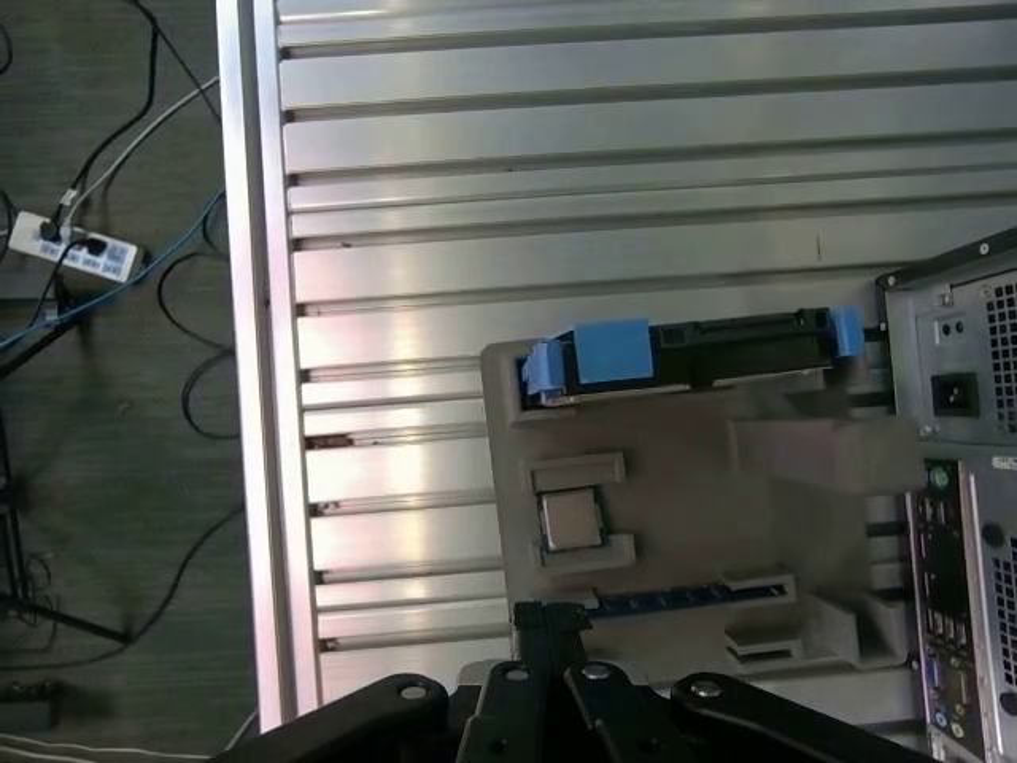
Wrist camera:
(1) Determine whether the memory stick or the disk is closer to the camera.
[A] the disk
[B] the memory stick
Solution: [A] the disk
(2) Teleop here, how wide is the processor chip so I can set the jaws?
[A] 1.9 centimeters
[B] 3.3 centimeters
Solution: [B] 3.3 centimeters
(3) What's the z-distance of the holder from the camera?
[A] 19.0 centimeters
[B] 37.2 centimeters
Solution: [B] 37.2 centimeters
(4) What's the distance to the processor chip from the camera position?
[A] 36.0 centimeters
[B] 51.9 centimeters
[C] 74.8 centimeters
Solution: [A] 36.0 centimeters
